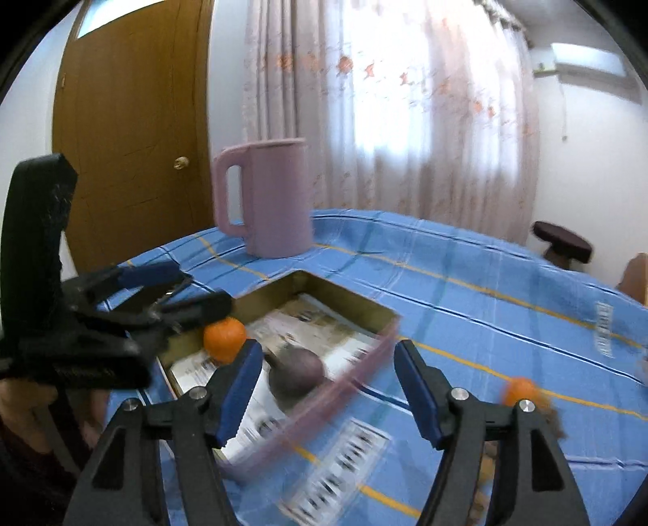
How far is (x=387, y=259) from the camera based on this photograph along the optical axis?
414mm

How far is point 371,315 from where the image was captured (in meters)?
0.256

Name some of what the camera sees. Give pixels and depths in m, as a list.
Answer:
- blue checked tablecloth (465, 291): 0.329 m

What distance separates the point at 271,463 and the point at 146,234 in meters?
1.115

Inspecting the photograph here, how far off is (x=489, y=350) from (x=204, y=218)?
1146mm

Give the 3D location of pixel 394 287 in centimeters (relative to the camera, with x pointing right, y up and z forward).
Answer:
(9.8, -1.4, 35.2)

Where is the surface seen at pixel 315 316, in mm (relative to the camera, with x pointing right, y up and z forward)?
(-13, -45, 298)

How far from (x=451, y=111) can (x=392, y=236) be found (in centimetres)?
121.3

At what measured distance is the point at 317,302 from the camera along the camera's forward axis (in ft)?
1.029

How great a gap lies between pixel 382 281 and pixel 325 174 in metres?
0.816

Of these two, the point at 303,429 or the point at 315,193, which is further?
the point at 315,193

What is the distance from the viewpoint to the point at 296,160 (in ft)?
1.286

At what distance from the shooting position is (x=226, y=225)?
1.339 ft

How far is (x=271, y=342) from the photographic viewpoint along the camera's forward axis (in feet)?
0.855

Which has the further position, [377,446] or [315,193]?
[315,193]

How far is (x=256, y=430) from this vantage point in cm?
16.8

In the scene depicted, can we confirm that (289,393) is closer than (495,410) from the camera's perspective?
No

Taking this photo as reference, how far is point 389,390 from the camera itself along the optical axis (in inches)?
7.97
